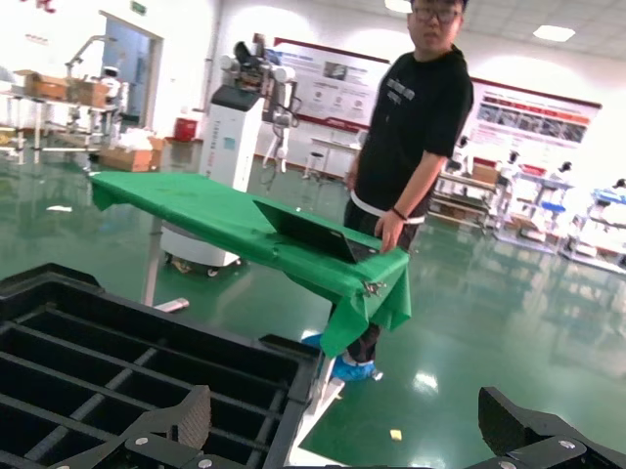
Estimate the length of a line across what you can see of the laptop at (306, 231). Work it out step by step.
Real size ≈ 38.0 cm
Endpoints: (263, 214), (370, 257)
Apparent size = √((370 - 263)² + (257 - 214)²) = 115 px
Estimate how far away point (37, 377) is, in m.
0.328
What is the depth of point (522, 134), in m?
6.225
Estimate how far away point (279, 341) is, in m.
0.404
